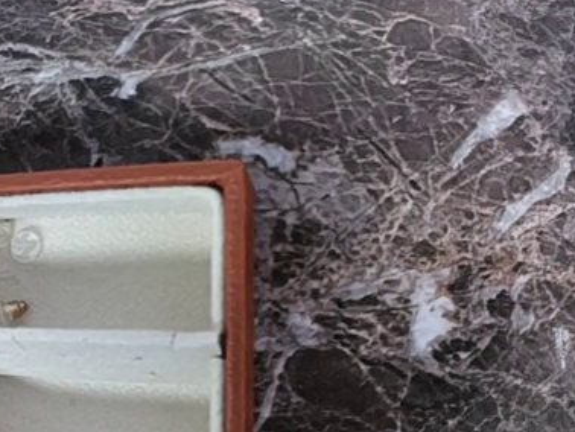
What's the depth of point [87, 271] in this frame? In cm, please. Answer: 9.3 cm or so.
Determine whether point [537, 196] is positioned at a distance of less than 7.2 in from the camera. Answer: yes
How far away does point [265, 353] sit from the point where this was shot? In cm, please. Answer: It's about 9.8 cm away.
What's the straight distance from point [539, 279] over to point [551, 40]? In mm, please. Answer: ~53 mm
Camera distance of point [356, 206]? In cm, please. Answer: It's roughly 10.1 cm from the lens.
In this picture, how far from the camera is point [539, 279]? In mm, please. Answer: Depth: 99 mm.
